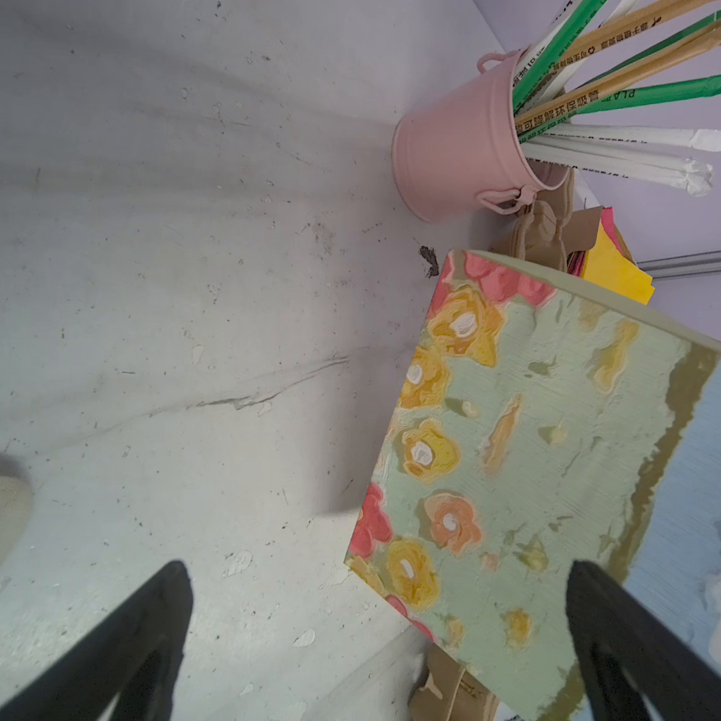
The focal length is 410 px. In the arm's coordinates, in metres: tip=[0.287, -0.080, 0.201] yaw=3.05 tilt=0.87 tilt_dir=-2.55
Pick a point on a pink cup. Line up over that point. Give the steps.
Pink cup: at (462, 166)
Going straight down, the gripper lands at: (159, 462)
Error right in the picture ~ 0.185 m
Error up in the picture ~ 0.193 m
Picture right, in the arm's axes = (cos(yaw), sin(yaw)) = (cos(3.05), sin(3.05)) = (-0.996, 0.091)
Picture up, in the arm's axes = (-sin(yaw), cos(yaw)) = (-0.091, -0.996)
Move = error right * picture right + error up * picture up = 0.185 * (-0.996, 0.091) + 0.193 * (-0.091, -0.996) = (-0.202, -0.175) m
Target = tip + move = (0.287, -0.080) + (-0.202, -0.175) = (0.085, -0.255) m
Distance to move = sqrt((-0.202)**2 + (-0.175)**2) = 0.267 m
Already lined up (within 0.02 m)? 0.267 >= 0.02, so no
